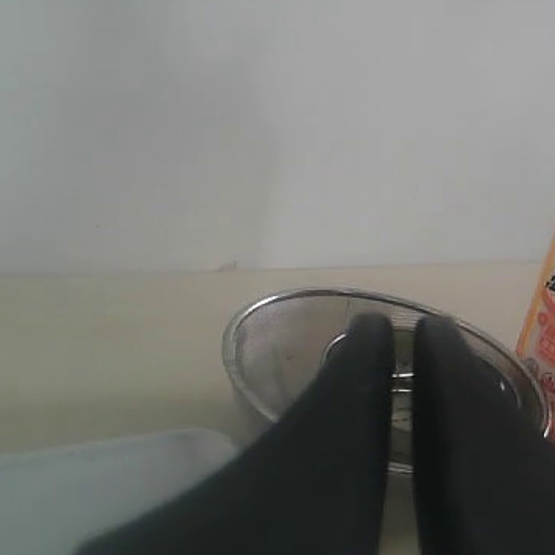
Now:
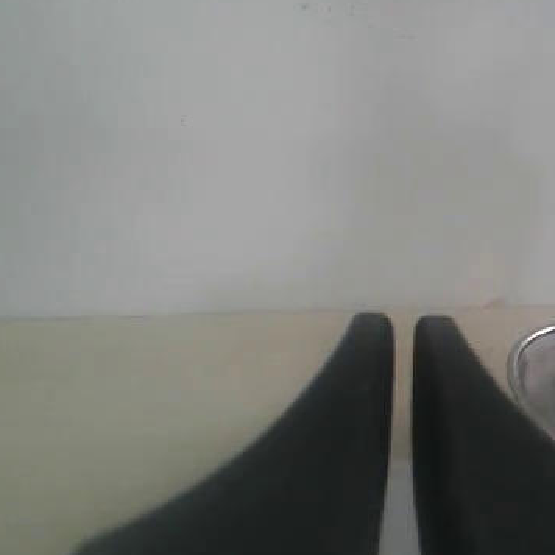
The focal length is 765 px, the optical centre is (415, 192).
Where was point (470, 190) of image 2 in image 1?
[203, 150]
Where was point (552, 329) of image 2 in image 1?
[277, 298]
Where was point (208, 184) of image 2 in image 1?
out of view
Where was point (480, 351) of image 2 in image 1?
[205, 317]
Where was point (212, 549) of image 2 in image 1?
on the gripper
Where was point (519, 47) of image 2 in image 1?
[261, 6]
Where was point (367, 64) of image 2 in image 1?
[86, 5]
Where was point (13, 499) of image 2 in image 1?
out of view
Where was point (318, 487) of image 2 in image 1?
on the gripper
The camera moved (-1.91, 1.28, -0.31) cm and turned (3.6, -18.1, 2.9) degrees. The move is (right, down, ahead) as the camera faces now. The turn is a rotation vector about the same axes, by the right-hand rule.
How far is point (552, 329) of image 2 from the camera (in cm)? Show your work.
In image 1: (277, 298)
Lens distortion: small
Corrected for the turn = (277, 298) rotated by (-3.6, 18.1, -2.9) degrees = (527, 348)
Parallax in x = 527 - 552 = -25 px
Pixels from centre = 527 - 415 = 112 px
Depth = (focal length * move right - pixels from centre * move ahead) / parallax = (765 * (-1.91) - 112 * (-0.31)) / (-25) = (-1461.15 - (-34.72)) / (-25) = -1426.43 / (-25) = 57.1 cm
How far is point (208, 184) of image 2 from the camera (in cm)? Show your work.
In image 1: out of view, so can't triangulate
Depth by eye: about 66.9 cm
